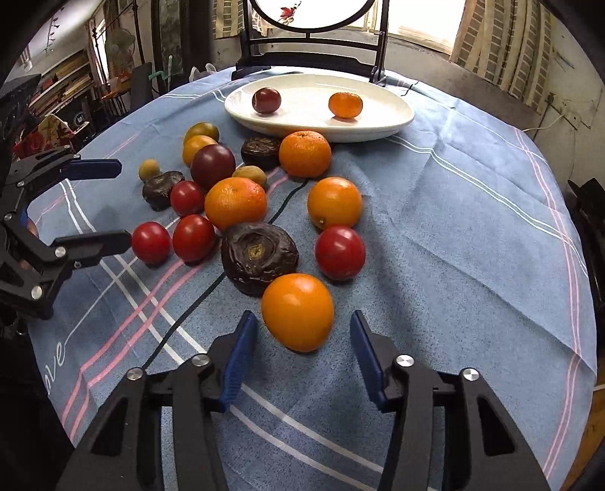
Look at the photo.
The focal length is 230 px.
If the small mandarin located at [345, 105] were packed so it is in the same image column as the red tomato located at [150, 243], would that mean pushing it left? yes
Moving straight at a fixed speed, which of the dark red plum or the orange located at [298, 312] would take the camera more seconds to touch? the dark red plum
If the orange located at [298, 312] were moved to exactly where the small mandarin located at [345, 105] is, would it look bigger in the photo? no
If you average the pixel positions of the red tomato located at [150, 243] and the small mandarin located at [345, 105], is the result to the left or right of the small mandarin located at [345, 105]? left
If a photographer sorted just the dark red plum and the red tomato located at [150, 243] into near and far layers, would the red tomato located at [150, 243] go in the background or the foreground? the foreground
